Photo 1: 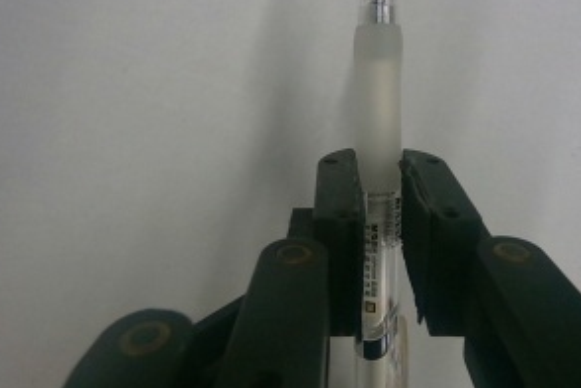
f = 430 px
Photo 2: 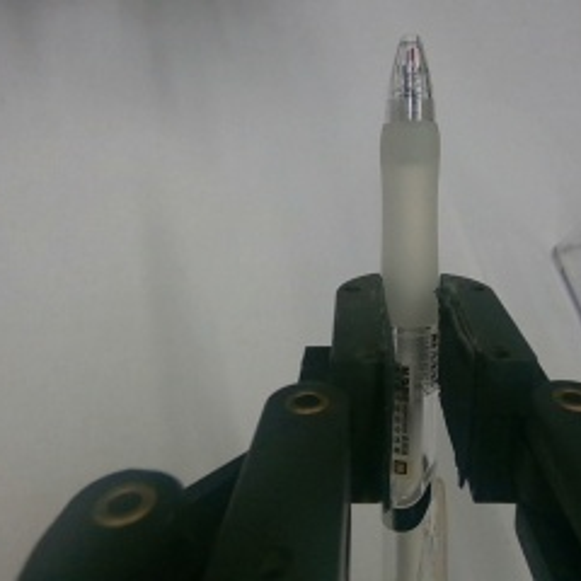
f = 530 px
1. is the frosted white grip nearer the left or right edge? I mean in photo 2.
right
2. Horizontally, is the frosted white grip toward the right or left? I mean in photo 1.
right
